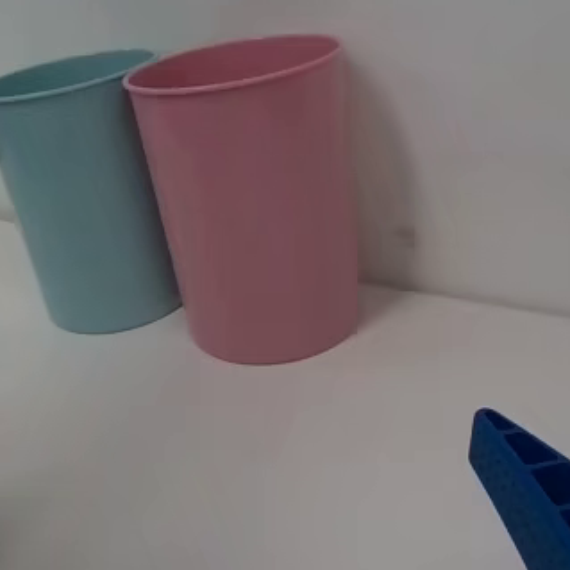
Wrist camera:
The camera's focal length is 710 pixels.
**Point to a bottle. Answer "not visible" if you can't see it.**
not visible

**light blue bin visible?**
Yes.

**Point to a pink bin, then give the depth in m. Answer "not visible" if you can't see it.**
(x=251, y=201), 0.489 meters

